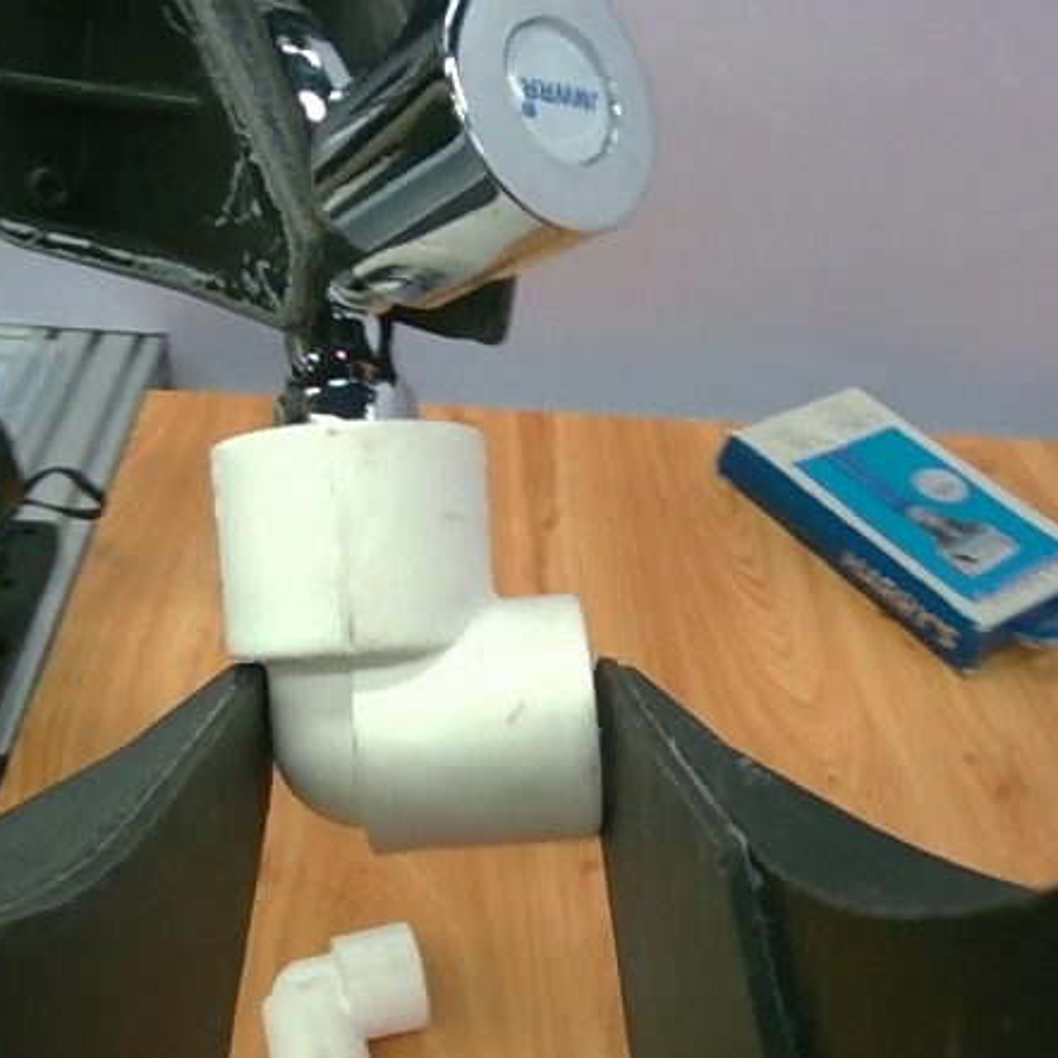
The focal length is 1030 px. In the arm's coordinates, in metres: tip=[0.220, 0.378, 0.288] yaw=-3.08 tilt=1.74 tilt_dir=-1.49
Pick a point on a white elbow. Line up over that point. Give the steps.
White elbow: at (379, 575)
Where the gripper would land: (393, 692)
Offset right in the image ≈ -0.003 m
Offset up in the image ≈ -0.007 m, ignoring height (the point only appears above the landing spot because of the viewpoint)
Image right, in the arm's axes = (cos(yaw), sin(yaw)) = (cos(-3.08), sin(-3.08)) = (-0.998, -0.062)
Image up, in the arm's axes = (-sin(yaw), cos(yaw)) = (0.062, -0.998)
Move = offset right × image right + offset up × image up = -0.003 × (-0.998, -0.062) + (-0.007) × (0.062, -0.998) = (0.003, 0.007) m
Target = tip + move = (0.220, 0.378) + (0.003, 0.007) = (0.223, 0.385) m
Distance to move = √(0.003² + 0.007²) = 0.008 m
Lined up already (within 0.02 m)? 0.008 < 0.02, so yes
